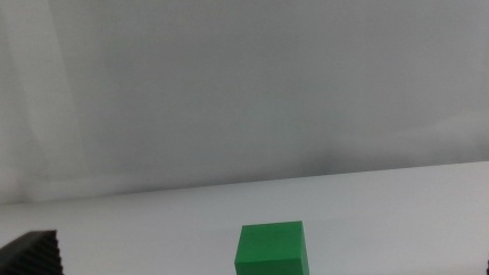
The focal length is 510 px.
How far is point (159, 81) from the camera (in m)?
0.576
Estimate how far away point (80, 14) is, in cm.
54.7
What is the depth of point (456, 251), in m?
0.435
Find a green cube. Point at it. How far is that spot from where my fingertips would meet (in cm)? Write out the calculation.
Where the fingertips would meet: at (282, 268), depth ≈ 11.9 cm
Green cube: at (272, 261), depth ≈ 37.1 cm
Forward = object depth - fingertip depth = 37.1 - 11.9 = 25.2 cm
Right of the fingertips ≈ 0.8 cm
Down from the fingertips ≈ 6.3 cm
Straight-line distance = √(forward² + right² + down²) = √(25.2² + 0.8² + 6.3²) = 26.0 cm
